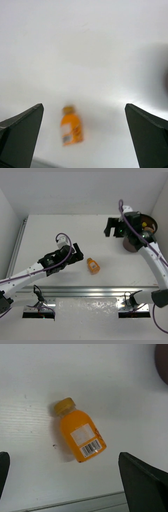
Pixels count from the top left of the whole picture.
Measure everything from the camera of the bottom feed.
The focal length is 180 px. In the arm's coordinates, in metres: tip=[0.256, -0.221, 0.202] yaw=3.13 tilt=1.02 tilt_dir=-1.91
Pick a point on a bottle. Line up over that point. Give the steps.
Bottle: pixel (81, 436)
Where the gripper would land: (17, 450)
Gap right in the image ≈ 0.095 m
Gap up in the image ≈ 0.023 m
Image right, in the arm's axes = (cos(yaw), sin(yaw)) = (cos(3.13), sin(3.13)) = (-1.000, 0.012)
Image up, in the arm's axes = (-sin(yaw), cos(yaw)) = (-0.012, -1.000)
Move = gap right × image right + gap up × image up = 0.095 × (-1.000, 0.012) + 0.023 × (-0.012, -1.000) = (-0.095, -0.022) m
New position = tip + move = (0.256, -0.221) + (-0.095, -0.022) = (0.161, -0.243) m
Distance to move = √((-0.095)² + (-0.022)²) = 0.098 m
Lined up before the move (within 0.02 m)? 0.098 ≥ 0.02, so no
